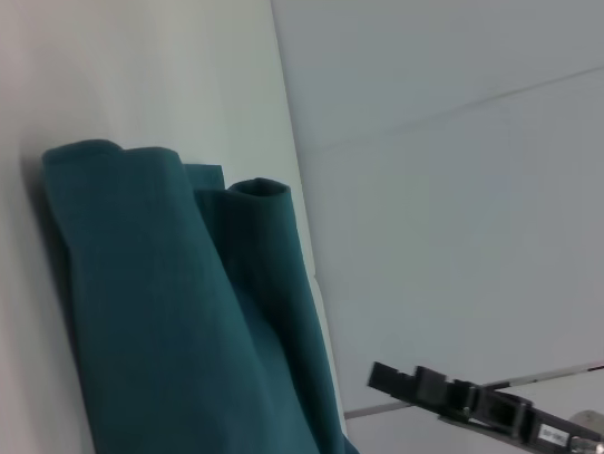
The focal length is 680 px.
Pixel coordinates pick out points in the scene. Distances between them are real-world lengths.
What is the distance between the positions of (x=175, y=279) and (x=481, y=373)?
2.042 ft

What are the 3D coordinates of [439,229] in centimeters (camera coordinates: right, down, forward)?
(17.8, 0.3, 88.9)

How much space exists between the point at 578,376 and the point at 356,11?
61.3cm

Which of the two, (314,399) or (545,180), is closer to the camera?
(314,399)

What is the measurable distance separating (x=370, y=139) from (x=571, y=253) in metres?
0.309

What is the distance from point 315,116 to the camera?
1.016m

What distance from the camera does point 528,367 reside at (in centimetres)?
79.7

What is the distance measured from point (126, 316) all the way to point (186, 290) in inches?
1.01

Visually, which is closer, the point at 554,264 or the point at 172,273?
the point at 172,273

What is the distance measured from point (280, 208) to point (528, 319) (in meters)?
0.565

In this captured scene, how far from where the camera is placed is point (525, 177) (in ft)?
2.854

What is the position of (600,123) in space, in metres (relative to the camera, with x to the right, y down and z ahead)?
(0.367, -0.128, 0.861)

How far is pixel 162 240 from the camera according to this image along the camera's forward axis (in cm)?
26.8

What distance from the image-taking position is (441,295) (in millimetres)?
858

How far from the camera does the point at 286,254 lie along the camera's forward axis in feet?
1.125

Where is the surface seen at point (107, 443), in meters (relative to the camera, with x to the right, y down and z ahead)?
(-0.078, 0.087, 0.272)

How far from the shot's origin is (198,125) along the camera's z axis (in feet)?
1.755

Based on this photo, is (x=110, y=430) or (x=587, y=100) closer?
(x=110, y=430)

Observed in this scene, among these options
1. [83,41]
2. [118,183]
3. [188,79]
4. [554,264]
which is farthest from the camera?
[554,264]

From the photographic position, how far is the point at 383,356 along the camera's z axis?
85.7 centimetres

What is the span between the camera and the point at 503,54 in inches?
37.06

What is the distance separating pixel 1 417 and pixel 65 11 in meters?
0.218

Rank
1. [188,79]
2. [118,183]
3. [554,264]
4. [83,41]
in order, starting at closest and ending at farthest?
[118,183] < [83,41] < [188,79] < [554,264]
